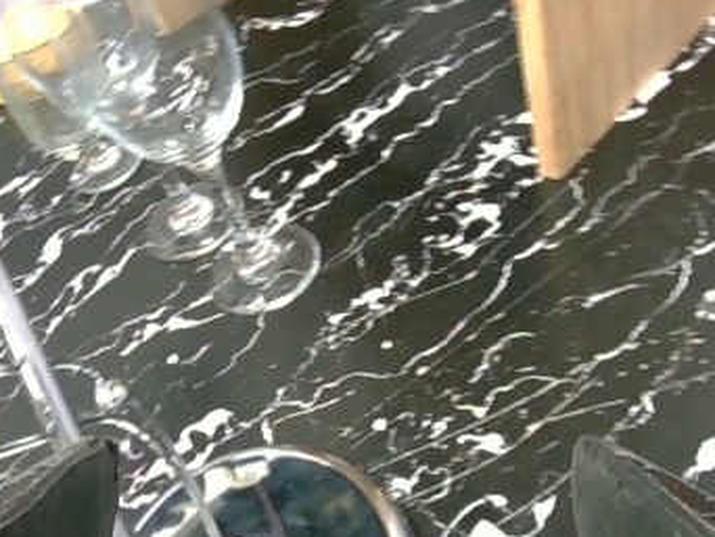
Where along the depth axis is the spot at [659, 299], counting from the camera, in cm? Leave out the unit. 40
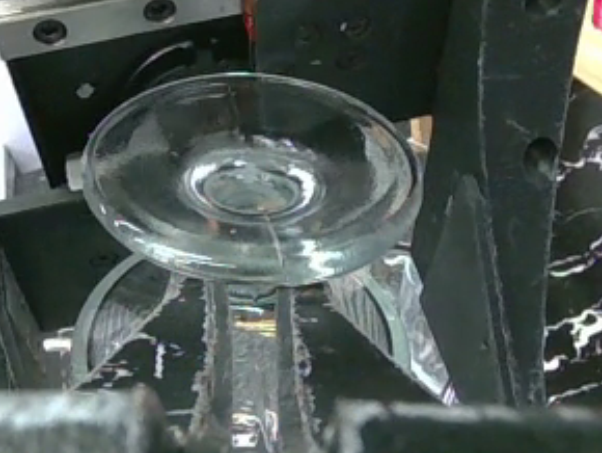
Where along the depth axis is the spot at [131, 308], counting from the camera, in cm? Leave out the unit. 19
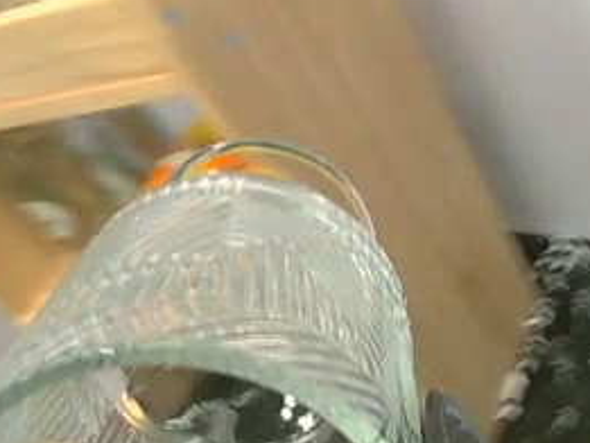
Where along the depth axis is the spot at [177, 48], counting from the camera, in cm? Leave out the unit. 48
